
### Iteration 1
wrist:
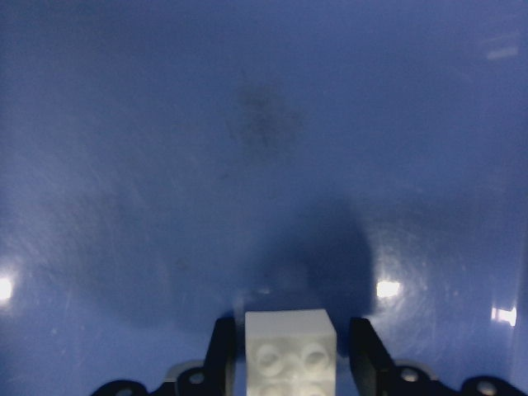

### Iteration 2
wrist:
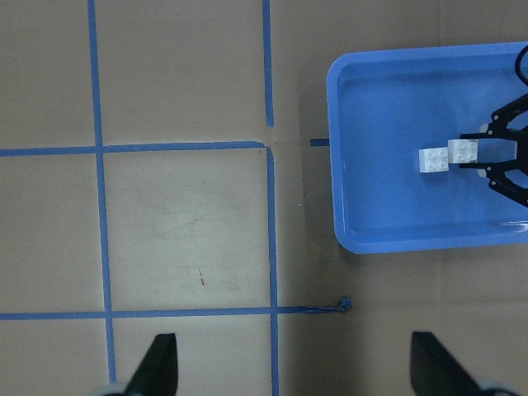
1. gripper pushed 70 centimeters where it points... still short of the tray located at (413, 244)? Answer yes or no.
no
